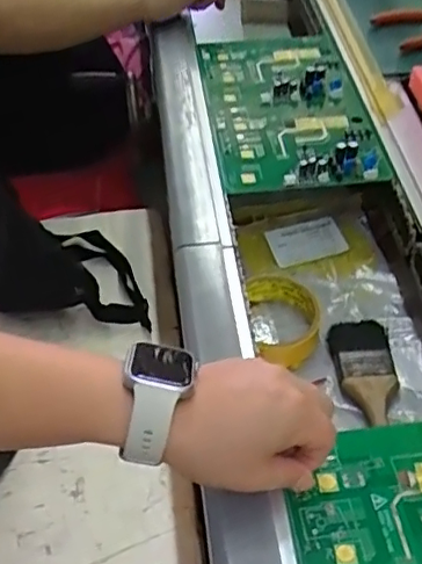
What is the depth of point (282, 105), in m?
0.680
